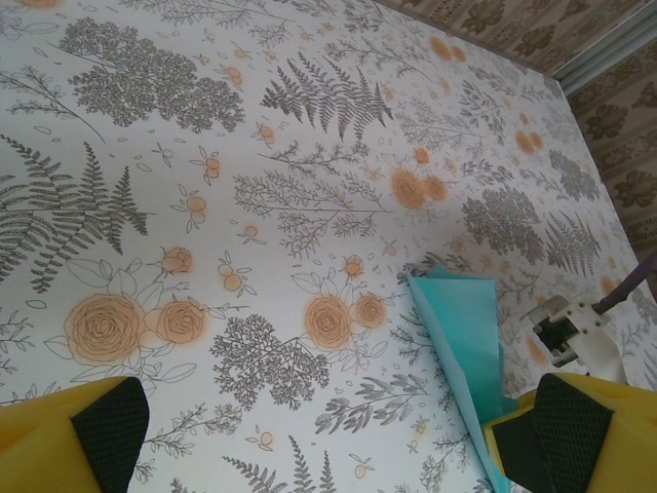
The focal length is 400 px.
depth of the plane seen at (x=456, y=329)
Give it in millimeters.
328 millimeters.
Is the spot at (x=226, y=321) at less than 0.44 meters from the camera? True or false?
True.
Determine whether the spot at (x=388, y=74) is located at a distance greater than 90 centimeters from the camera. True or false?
False.
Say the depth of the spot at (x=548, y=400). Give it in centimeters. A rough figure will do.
9 centimeters.
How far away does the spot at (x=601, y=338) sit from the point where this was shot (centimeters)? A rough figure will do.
27 centimeters.
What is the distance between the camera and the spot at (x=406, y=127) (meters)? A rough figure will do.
0.44 meters.
